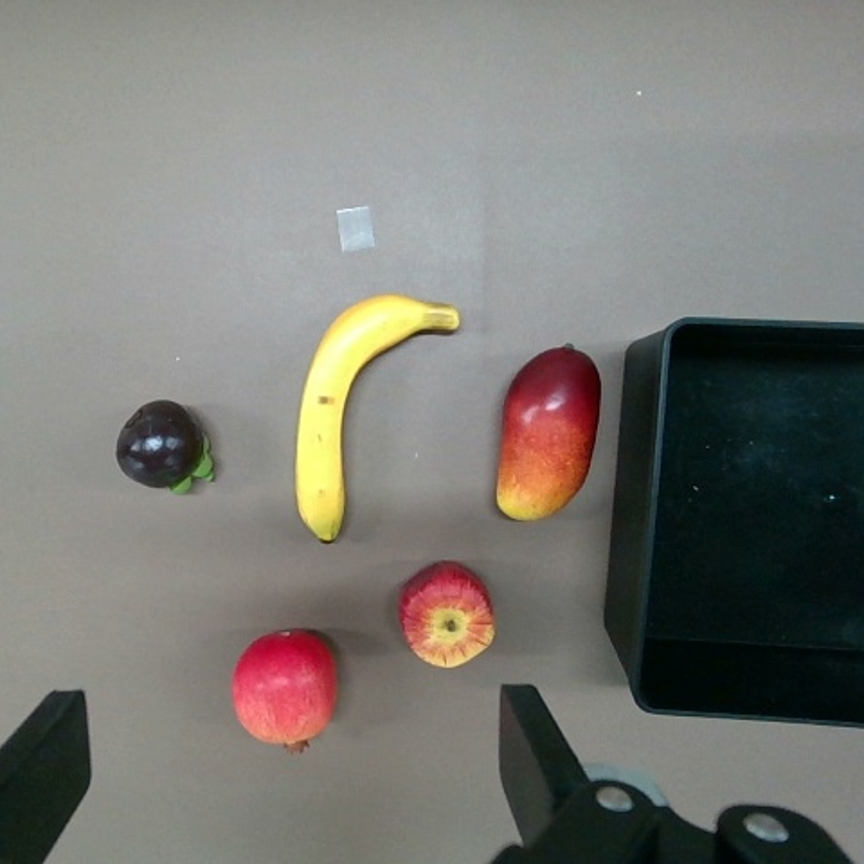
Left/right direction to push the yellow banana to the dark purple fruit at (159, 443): left.
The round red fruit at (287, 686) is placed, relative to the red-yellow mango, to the left in this shot.
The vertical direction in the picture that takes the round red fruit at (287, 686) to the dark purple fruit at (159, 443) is up.
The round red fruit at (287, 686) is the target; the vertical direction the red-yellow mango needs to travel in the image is down.
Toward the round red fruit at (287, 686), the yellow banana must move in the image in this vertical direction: down.
